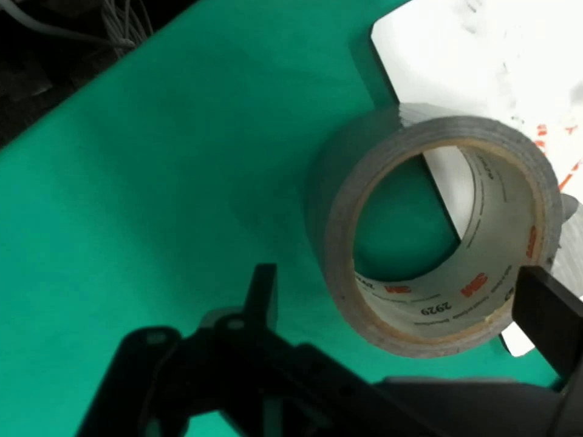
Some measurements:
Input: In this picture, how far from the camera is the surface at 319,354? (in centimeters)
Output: ~9.5 centimeters
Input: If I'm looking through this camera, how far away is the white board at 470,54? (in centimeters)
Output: ~19.7 centimeters
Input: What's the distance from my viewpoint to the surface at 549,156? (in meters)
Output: ~0.224 meters
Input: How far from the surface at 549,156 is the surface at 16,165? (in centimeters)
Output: ~24.4 centimeters
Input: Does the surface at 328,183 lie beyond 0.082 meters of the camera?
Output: yes
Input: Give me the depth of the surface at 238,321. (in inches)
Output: ~4.6 inches
